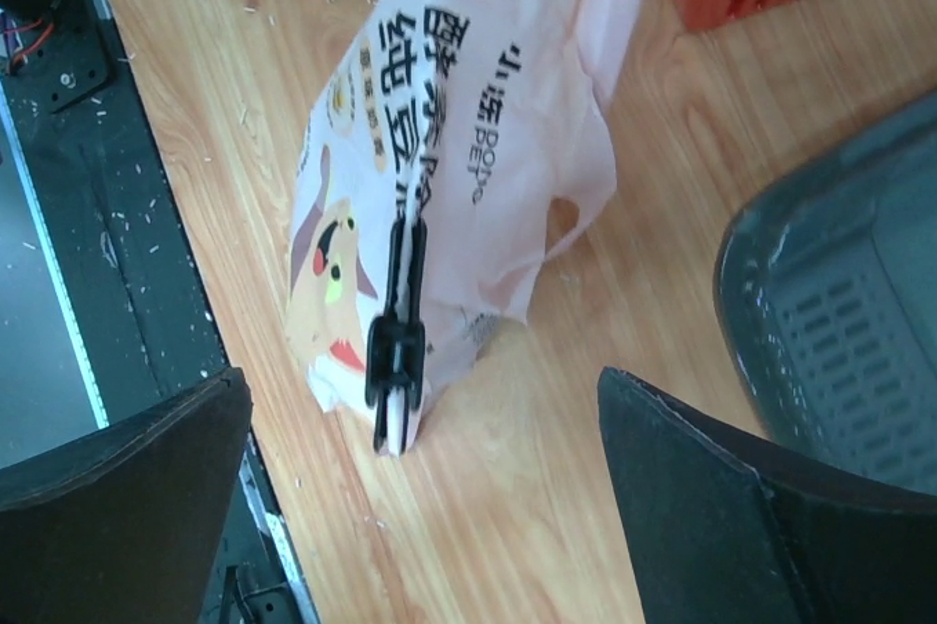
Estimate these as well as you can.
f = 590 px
Prompt: Determine whether the black clip is within 4.9 centimetres of the end-effector fingertips.
Response: no

Prompt: how much further does the gripper need to advance to be level with the bag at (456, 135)
Round it.
Response: 13 centimetres

Prompt: Exercise: find the lateral displacement from the fingertips to the bag. Round it.
Response: right by 2 centimetres

